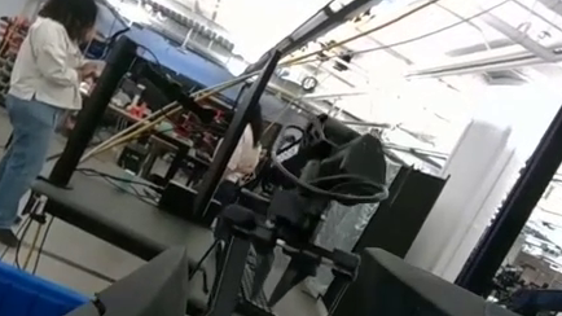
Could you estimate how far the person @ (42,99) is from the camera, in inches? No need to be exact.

90 in.

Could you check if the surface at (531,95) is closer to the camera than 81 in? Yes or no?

No.

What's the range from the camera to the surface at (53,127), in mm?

2392 mm.

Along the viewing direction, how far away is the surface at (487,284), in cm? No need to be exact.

69 cm.

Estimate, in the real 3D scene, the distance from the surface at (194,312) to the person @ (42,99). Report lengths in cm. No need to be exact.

193 cm.

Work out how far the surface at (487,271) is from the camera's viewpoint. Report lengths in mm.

689 mm.

